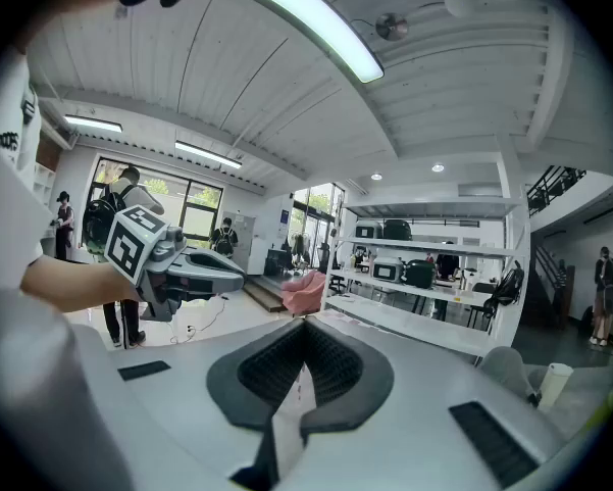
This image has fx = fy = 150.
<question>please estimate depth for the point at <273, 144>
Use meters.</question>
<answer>2.292</answer>
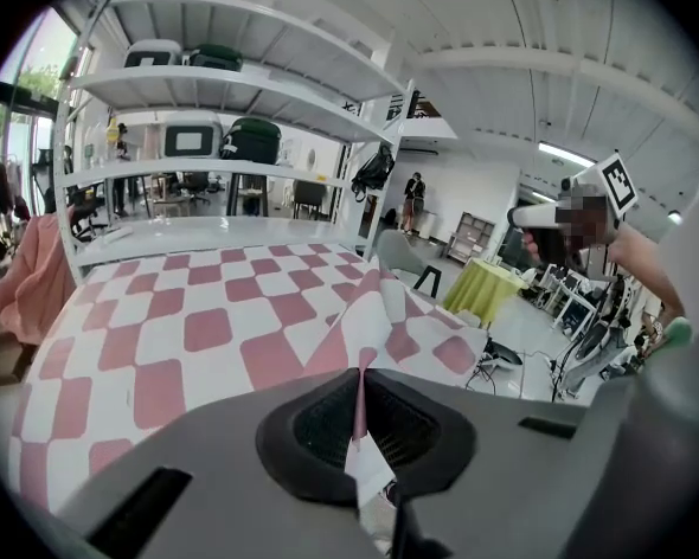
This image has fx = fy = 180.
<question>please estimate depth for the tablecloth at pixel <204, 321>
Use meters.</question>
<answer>0.230</answer>
